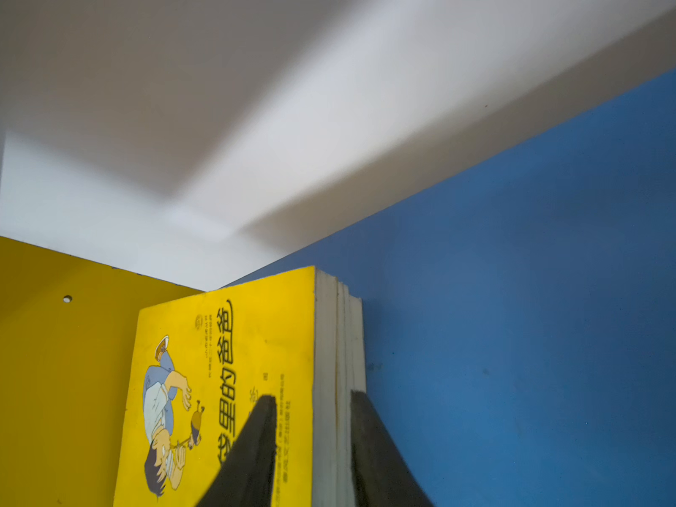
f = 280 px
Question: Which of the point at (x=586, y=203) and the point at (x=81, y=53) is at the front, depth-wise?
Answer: point at (x=586, y=203)

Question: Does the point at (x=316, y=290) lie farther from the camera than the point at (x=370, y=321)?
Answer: No.

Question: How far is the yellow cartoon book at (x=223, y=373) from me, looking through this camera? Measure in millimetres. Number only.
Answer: 157

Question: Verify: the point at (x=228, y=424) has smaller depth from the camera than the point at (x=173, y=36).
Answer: Yes.

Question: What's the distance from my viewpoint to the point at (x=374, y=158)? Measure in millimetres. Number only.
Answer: 273

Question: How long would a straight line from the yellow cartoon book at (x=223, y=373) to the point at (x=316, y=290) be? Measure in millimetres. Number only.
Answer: 77

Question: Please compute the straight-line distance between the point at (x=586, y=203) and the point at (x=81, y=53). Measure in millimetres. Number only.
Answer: 292

